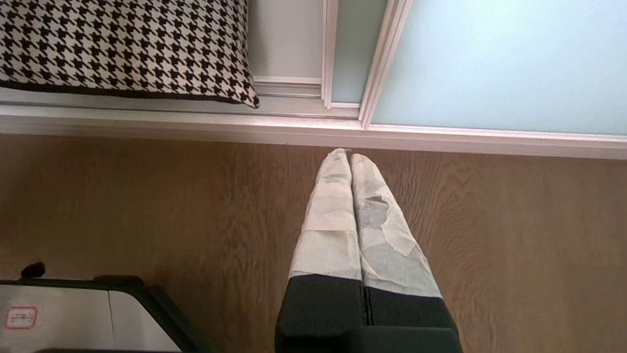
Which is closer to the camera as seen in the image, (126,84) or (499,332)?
(126,84)

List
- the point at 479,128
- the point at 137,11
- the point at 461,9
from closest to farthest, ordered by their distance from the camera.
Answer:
the point at 461,9
the point at 137,11
the point at 479,128

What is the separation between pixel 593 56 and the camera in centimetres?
39.7

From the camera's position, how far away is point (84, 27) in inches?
19.15

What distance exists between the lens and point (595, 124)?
563mm

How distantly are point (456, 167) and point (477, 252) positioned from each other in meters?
0.170

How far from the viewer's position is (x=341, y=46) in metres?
0.463

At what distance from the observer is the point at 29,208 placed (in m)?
0.663

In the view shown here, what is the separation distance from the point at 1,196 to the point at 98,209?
0.196m

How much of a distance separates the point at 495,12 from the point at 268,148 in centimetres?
46.3

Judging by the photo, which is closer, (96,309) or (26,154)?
(96,309)

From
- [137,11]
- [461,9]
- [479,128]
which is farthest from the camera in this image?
[479,128]

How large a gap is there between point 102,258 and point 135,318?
331 millimetres

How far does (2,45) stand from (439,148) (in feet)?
2.366

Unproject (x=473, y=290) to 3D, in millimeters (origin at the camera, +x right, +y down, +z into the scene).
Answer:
(301, 213, 625)

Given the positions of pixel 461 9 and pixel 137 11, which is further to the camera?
pixel 137 11

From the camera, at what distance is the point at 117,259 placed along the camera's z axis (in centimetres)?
63.7

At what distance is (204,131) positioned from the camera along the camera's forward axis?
0.669m

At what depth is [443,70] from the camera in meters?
0.434

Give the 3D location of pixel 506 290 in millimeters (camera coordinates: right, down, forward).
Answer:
(363, 215, 626)

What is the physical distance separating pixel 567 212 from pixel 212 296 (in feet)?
2.326

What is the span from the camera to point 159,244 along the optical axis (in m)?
0.644

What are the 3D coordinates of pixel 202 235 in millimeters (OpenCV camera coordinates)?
(-213, 113, 649)
